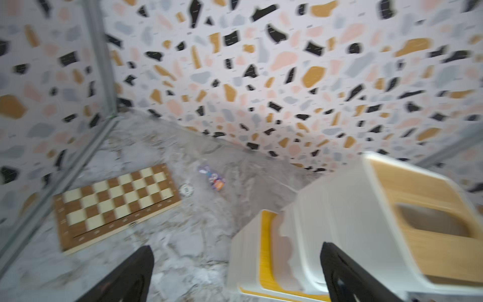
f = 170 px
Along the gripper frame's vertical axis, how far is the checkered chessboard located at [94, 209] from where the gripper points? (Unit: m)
down 0.179
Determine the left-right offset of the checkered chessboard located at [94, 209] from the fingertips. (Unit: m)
left 0.323
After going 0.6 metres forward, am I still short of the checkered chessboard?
No.
